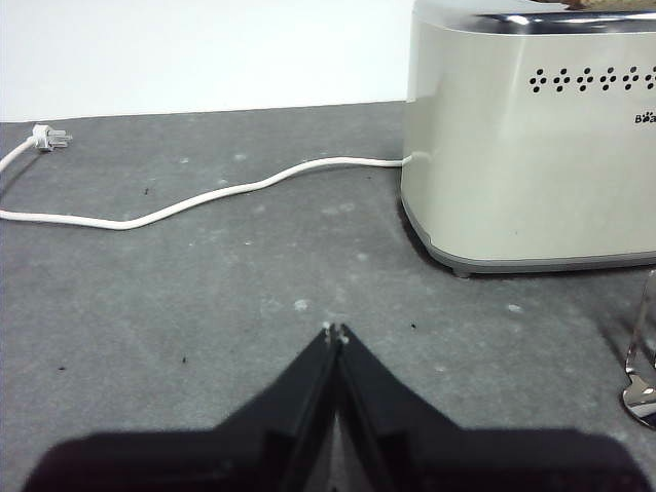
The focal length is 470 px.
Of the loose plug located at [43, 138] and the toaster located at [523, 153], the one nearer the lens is the toaster.
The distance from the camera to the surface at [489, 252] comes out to 32.4 centimetres.
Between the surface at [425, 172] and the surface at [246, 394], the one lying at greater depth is the surface at [425, 172].
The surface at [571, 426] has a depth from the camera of 24.1 centimetres.
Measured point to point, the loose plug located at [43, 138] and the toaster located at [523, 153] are 57.8 centimetres apart.
